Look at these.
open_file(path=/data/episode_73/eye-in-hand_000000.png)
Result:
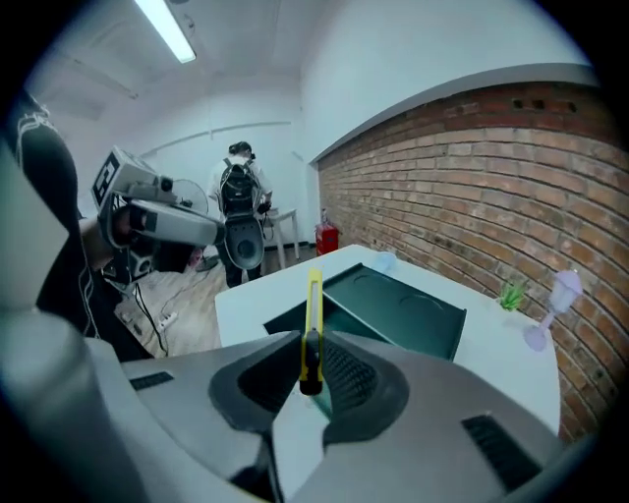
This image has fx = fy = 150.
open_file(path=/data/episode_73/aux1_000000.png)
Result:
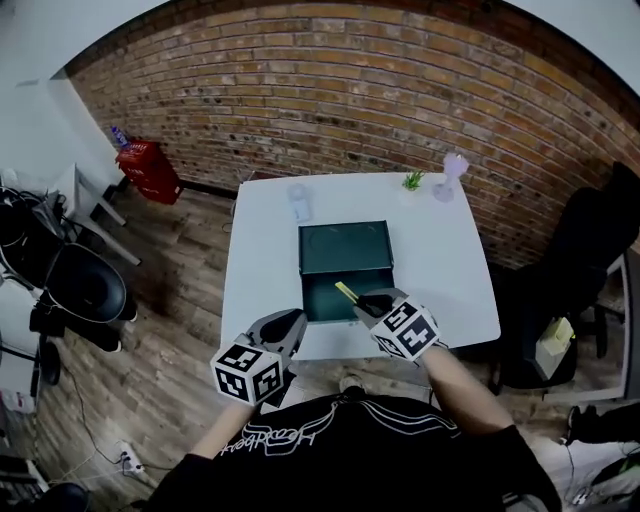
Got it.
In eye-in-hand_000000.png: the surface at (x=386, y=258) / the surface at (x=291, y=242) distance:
2.18 m.
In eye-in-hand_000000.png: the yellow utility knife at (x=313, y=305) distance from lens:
0.12 m.
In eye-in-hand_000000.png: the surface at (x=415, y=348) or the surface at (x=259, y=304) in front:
The surface at (x=415, y=348).
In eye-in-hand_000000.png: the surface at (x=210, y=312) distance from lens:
1.20 m.
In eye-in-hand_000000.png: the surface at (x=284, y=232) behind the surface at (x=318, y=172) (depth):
0.39 m.
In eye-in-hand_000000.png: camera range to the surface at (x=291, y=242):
2.52 m.
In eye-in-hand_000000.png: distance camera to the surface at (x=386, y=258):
0.43 m.
